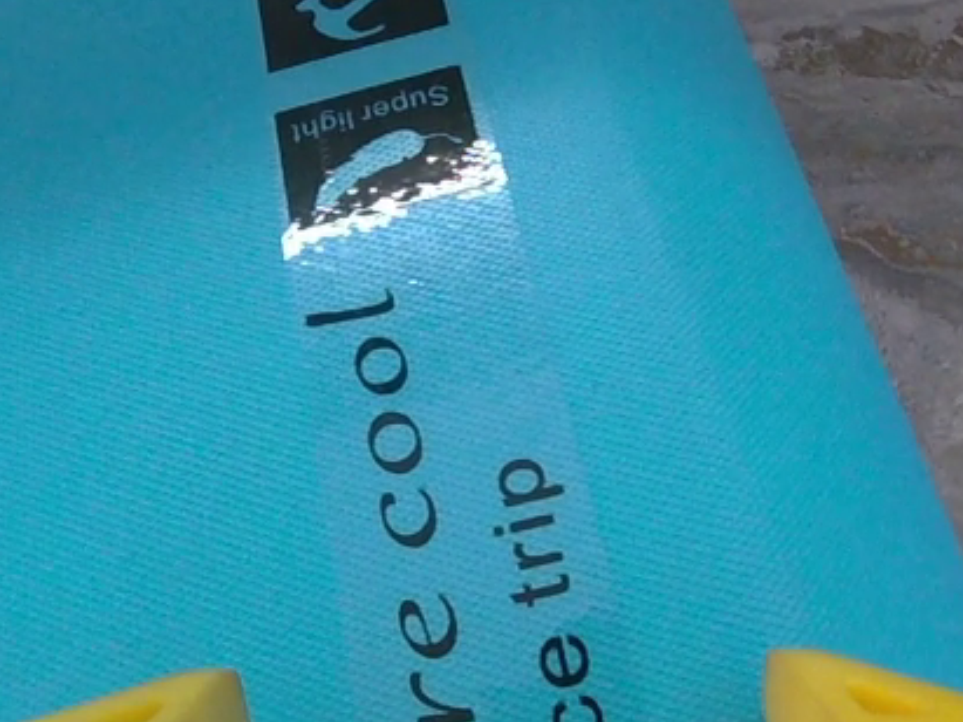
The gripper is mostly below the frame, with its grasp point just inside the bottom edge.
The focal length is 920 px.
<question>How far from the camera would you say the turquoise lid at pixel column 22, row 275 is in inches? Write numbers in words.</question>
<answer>five inches</answer>
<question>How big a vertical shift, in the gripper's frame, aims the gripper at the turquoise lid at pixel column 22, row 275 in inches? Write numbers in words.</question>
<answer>one inch up</answer>
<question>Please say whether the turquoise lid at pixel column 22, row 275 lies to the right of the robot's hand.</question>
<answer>no</answer>
